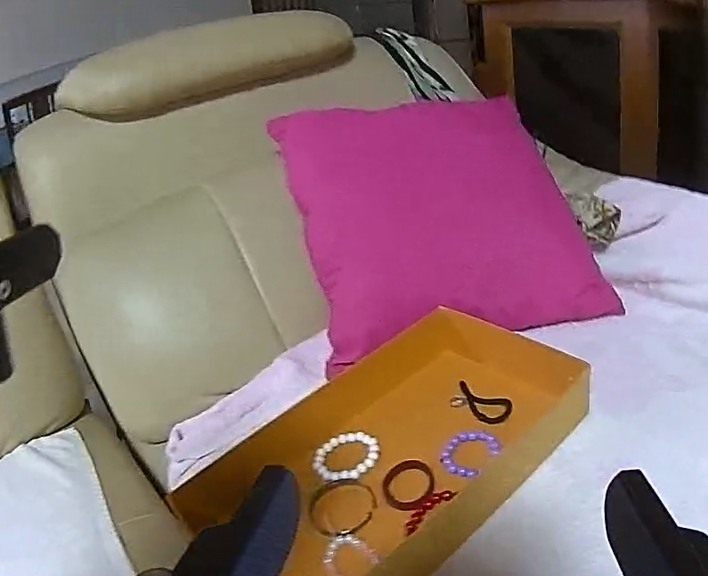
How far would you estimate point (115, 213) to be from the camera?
28.41 inches

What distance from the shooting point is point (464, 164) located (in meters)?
0.696

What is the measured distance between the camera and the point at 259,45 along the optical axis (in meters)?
0.820

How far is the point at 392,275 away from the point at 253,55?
1.499 ft

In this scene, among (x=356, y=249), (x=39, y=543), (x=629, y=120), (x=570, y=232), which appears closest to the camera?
(x=39, y=543)

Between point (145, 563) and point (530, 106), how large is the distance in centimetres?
113.3

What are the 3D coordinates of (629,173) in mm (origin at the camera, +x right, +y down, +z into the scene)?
(564, -249, 1023)

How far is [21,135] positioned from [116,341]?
0.396m

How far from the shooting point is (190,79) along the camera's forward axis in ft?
2.517

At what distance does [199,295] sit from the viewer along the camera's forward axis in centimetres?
67.2

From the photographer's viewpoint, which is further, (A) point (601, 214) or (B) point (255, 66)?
(B) point (255, 66)

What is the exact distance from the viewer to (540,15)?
1016 mm

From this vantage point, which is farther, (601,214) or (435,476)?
(601,214)

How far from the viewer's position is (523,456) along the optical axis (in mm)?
427

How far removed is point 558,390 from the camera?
1.685 feet

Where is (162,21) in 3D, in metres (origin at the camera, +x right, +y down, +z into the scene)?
(-1.541, -2.036, 3.700)

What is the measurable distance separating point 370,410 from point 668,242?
1.684ft

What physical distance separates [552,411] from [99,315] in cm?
54.8

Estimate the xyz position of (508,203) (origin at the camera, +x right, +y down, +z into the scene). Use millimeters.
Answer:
(197, -111, 684)

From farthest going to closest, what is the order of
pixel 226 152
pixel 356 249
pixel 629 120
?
pixel 629 120
pixel 226 152
pixel 356 249

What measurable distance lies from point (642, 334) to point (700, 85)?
2.462ft

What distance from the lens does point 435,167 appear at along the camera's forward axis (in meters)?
0.688
